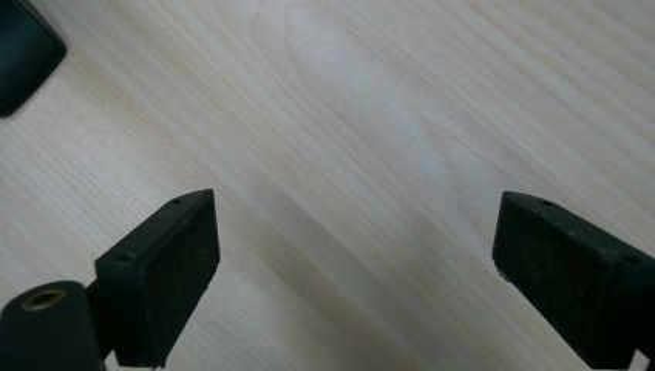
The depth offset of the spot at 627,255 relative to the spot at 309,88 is -7cm.
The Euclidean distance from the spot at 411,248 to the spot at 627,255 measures 7cm.
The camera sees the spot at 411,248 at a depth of 12cm.
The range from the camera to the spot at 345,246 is 12cm.
